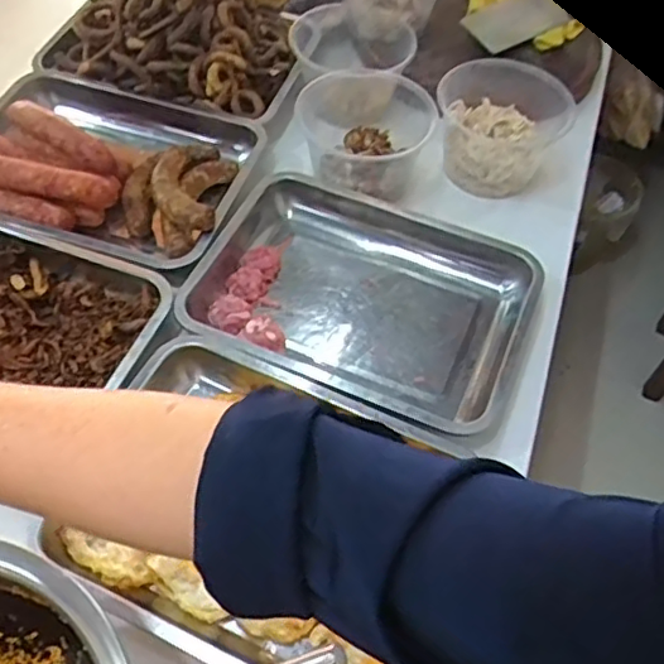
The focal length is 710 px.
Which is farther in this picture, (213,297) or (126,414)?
(213,297)

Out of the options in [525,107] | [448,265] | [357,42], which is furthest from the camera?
[357,42]

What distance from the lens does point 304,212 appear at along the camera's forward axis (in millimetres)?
890

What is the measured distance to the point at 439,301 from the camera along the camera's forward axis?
2.792ft

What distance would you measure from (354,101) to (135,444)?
2.508 feet

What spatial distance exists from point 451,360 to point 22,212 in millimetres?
518

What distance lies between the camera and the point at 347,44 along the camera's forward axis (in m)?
1.060

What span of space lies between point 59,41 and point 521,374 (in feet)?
2.599

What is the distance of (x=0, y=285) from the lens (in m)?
0.765

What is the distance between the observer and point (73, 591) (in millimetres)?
473

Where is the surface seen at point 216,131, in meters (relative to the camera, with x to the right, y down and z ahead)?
(-0.157, -0.271, 0.962)

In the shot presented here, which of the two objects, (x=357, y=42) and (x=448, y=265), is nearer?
(x=448, y=265)

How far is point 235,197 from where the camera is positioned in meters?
0.838

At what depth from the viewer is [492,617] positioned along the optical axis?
24.4 cm

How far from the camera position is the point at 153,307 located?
75.9cm

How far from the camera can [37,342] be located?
0.753m

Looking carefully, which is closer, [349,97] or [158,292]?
[158,292]

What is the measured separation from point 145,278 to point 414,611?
57.6 cm

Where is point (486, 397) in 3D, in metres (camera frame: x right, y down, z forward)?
(0.158, 0.066, 0.726)

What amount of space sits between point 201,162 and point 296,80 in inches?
7.44

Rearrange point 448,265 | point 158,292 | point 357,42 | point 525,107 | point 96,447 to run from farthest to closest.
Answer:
1. point 357,42
2. point 525,107
3. point 448,265
4. point 158,292
5. point 96,447

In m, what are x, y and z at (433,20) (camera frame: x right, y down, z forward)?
(0.154, -0.471, 1.075)

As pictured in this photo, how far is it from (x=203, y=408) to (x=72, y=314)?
0.516 m
